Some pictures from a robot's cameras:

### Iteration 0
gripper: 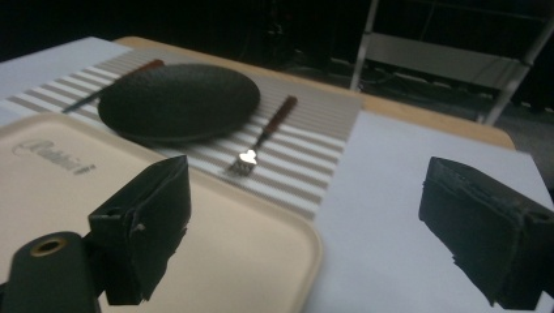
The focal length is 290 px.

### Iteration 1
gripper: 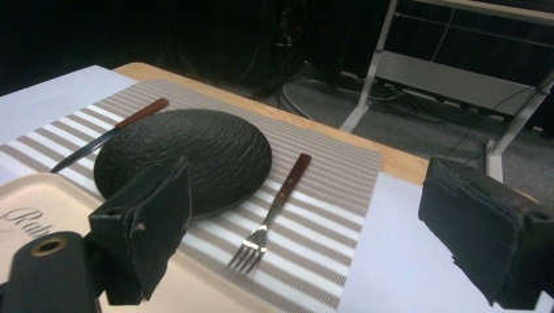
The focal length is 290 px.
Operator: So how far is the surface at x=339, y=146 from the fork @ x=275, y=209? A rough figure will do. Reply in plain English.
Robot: Just about 17 centimetres.
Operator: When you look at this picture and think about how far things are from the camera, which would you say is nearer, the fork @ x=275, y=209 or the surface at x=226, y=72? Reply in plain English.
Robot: Pretty sure it's the fork @ x=275, y=209.
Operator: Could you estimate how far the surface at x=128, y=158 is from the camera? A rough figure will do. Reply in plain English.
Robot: The depth is 35 centimetres.
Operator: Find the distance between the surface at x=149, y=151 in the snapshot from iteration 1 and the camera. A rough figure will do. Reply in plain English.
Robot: 37 centimetres.
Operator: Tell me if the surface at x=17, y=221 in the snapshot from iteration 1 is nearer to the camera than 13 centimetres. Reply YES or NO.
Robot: NO
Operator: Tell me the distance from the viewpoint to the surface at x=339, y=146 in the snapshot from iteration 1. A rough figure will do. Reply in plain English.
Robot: Depth: 44 centimetres.
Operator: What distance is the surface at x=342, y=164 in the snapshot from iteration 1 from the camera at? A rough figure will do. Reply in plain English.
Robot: Its depth is about 40 centimetres.
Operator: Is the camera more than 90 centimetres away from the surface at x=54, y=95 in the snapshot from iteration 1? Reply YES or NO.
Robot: NO
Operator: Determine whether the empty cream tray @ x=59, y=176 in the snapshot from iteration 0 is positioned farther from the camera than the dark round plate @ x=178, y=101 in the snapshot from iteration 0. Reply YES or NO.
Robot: NO
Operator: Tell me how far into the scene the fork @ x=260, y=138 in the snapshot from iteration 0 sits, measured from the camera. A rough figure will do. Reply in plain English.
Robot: Estimated at 35 centimetres.
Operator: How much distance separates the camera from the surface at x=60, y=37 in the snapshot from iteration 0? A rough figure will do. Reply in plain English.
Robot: Estimated at 109 centimetres.
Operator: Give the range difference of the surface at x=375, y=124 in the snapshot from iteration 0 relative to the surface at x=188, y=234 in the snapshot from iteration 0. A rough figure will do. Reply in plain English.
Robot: 16 centimetres more distance.
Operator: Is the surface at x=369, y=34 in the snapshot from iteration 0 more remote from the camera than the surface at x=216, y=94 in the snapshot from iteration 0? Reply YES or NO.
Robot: YES
